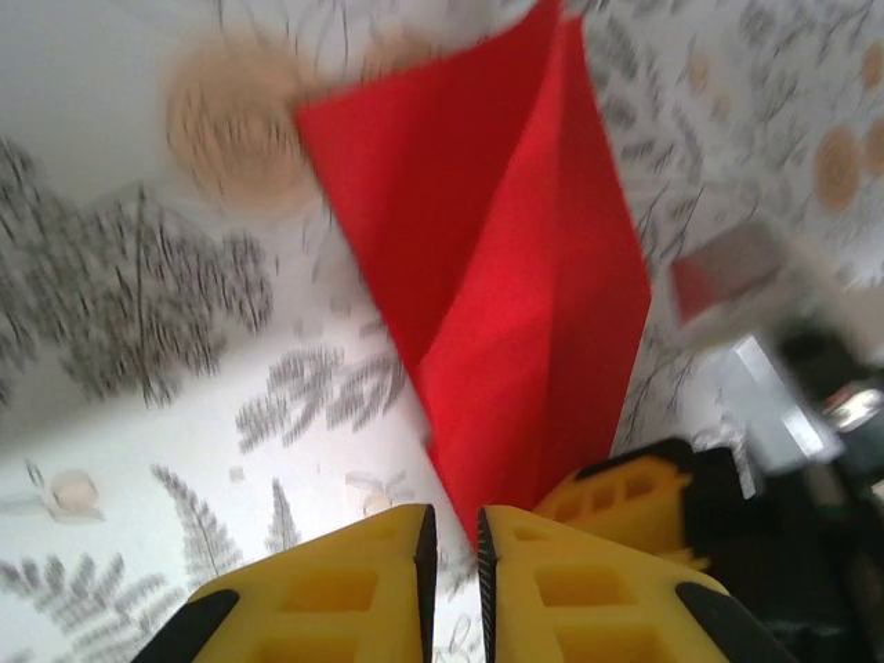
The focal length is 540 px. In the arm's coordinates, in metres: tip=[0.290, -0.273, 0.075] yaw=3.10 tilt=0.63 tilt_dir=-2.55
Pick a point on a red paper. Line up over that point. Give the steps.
Red paper: at (464, 169)
Where the gripper would land: (342, 441)
Gap right in the image ≈ 0.035 m
Gap up in the image ≈ 0.074 m
Image right, in the arm's axes = (cos(yaw), sin(yaw)) = (cos(3.10), sin(3.10)) = (-0.999, 0.042)
Image up, in the arm's axes = (-sin(yaw), cos(yaw)) = (-0.042, -0.999)
Move = gap right * image right + gap up * image up = 0.035 * (-0.999, 0.042) + 0.074 * (-0.042, -0.999) = (-0.038, -0.072) m
New position = tip + move = (0.290, -0.273) + (-0.038, -0.072) = (0.252, -0.345) m
Distance to move = sqrt((-0.038)^2 + (-0.072)^2) = 0.081 m
Lined up already (within 0.02 m)? 0.081 >= 0.02, so no
